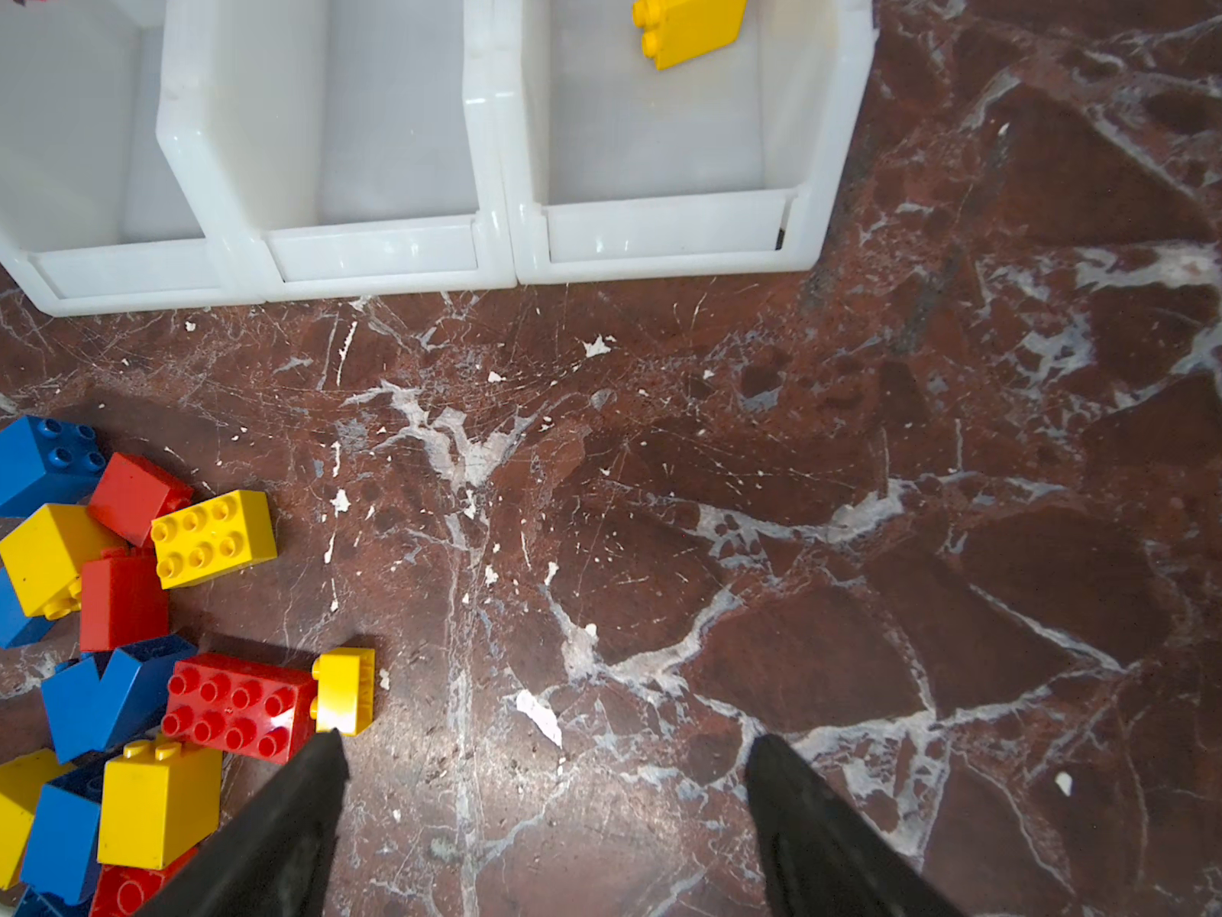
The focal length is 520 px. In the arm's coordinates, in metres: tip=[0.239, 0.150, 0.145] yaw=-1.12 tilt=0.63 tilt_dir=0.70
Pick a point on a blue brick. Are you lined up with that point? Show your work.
Blue brick: at (40, 463)
Spot straight below the gripper: (589, 626)
Error right in the picture ≈ -0.259 m
Error up in the picture ≈ 0.071 m
Picture right, in the arm's axes = (cos(yaw), sin(yaw)) = (cos(-1.12), sin(-1.12)) = (0.436, -0.900)
Picture up, in the arm's axes = (-sin(yaw), cos(yaw)) = (0.900, 0.436)
Move = error right × picture right + error up × picture up = -0.259 × (0.436, -0.900) + 0.071 × (0.900, 0.436) = (-0.049, 0.264) m
New position = tip + move = (0.239, 0.150) + (-0.049, 0.264) = (0.190, 0.414) m
Distance to move = √((-0.049)² + 0.264²) = 0.269 m
Lined up (within 0.02 m)? 0.269 ≥ 0.02, so no
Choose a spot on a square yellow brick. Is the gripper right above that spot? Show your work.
Square yellow brick: at (162, 781)
Spot straight below the gripper: (589, 626)
Error right in the picture ≈ -0.181 m
Error up in the picture ≈ -0.059 m
Picture right, in the arm's axes = (cos(yaw), sin(yaw)) = (cos(-1.12), sin(-1.12)) = (0.436, -0.900)
Picture up, in the arm's axes = (-sin(yaw), cos(yaw)) = (0.900, 0.436)
Move = error right × picture right + error up × picture up = -0.181 × (0.436, -0.900) + (-0.059) × (0.900, 0.436) = (-0.132, 0.137) m
New position = tip + move = (0.239, 0.150) + (-0.132, 0.137) = (0.107, 0.287) m
Distance to move = √((-0.132)² + 0.137²) = 0.190 m
Lined up (within 0.02 m)? 0.190 ≥ 0.02, so no
